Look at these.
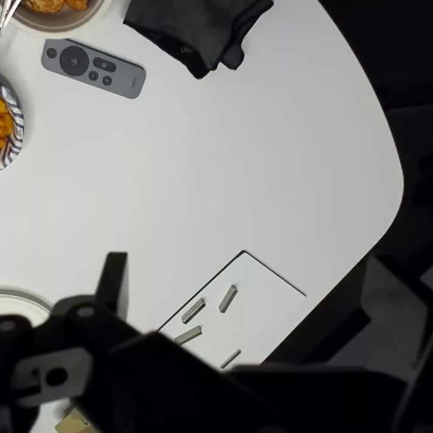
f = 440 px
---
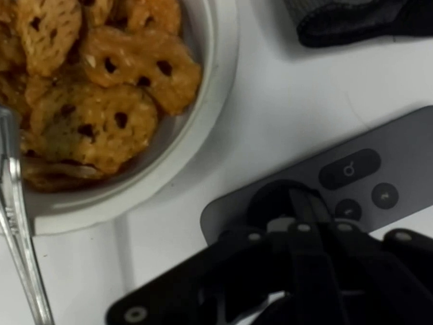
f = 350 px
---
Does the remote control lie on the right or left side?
right
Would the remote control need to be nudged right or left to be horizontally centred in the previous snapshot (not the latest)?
right
